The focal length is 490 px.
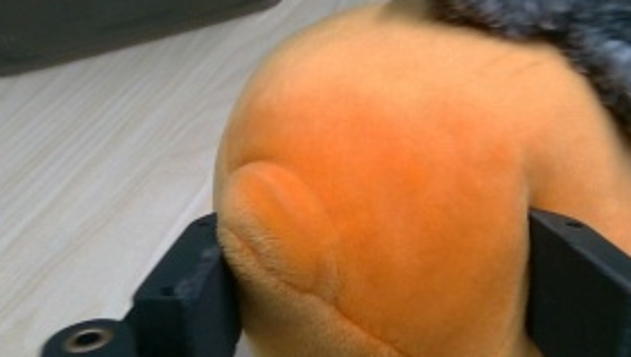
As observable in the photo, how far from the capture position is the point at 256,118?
9.1 centimetres

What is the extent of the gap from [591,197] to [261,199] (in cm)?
6.1

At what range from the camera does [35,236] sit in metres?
0.21

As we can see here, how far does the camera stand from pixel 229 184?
3.40 inches

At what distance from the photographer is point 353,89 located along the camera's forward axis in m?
0.09

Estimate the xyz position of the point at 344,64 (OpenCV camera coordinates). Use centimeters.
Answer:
(0.5, -2.1, 9.0)

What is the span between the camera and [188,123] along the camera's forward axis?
0.26 meters

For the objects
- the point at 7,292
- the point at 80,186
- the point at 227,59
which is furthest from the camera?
the point at 227,59

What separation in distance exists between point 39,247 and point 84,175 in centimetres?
4.1

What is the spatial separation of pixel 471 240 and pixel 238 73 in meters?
0.22

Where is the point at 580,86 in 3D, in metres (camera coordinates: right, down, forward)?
(0.051, -0.018, 0.093)

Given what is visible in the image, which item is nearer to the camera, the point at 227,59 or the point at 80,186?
the point at 80,186

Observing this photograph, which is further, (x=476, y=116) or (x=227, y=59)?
(x=227, y=59)

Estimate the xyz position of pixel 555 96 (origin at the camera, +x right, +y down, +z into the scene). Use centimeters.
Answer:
(4.4, -1.5, 8.9)

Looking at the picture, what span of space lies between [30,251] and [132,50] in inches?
5.78

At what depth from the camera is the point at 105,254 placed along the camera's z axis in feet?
0.66

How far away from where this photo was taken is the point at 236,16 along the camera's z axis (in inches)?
12.77

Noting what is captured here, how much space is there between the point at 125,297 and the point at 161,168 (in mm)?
68

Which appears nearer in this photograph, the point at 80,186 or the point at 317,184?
the point at 317,184

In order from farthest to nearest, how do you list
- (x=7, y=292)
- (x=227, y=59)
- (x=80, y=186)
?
(x=227, y=59), (x=80, y=186), (x=7, y=292)

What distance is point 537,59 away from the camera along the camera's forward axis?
9.3 centimetres

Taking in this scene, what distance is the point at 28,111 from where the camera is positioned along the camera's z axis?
0.27 metres

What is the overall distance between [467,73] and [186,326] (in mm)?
64
